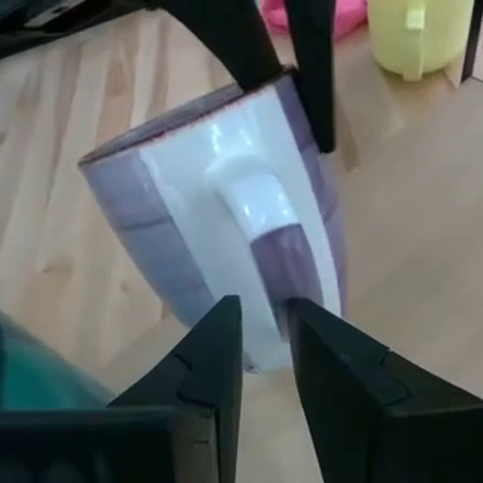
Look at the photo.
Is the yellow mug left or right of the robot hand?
right
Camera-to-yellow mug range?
13 inches
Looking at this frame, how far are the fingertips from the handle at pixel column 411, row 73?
14 inches
